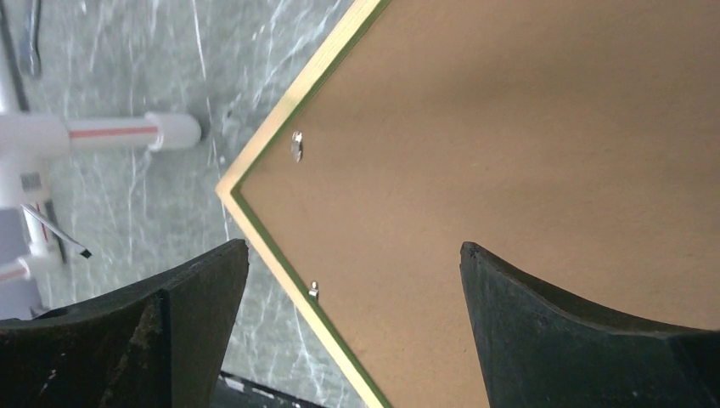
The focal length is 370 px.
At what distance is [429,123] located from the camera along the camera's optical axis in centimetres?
25.1

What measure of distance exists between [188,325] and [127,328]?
0.027 m

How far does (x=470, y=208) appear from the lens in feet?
0.822

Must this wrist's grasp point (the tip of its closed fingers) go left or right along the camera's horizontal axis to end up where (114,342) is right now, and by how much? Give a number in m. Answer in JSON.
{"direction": "left", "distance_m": 0.044}

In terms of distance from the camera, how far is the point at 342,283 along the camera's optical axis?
0.315 metres

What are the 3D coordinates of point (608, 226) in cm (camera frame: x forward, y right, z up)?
(21.6, 14.3, -1.4)

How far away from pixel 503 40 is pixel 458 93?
0.132 feet

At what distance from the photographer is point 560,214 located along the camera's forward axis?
0.226 m

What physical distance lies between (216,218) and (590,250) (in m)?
0.340

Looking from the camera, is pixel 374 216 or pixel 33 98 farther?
pixel 33 98

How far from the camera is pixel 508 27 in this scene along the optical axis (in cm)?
21.9

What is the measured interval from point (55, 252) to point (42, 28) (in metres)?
0.319

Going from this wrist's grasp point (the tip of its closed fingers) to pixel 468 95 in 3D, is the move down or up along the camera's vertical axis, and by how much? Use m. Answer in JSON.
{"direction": "up", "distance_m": 0.087}

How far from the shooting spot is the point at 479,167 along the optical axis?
0.794ft

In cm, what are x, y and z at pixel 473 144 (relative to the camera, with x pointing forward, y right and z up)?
(24.1, 7.0, 3.8)

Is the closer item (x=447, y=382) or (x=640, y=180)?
(x=640, y=180)

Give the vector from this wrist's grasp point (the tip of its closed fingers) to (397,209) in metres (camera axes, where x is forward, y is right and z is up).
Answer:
(0.126, 0.029, 0.013)

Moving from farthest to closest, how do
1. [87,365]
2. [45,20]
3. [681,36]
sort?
[45,20] > [681,36] > [87,365]

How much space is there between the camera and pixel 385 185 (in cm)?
27.6

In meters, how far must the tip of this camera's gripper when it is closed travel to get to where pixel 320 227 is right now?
0.167

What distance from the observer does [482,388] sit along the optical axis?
27.6 cm

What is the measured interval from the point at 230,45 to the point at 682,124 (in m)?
0.337

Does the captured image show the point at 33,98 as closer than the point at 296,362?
No

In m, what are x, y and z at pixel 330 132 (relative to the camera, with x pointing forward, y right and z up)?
(0.289, -0.028, 0.055)

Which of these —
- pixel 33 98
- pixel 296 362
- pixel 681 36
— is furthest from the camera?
pixel 33 98

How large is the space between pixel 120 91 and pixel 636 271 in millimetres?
513

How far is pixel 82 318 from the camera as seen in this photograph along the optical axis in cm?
7.0
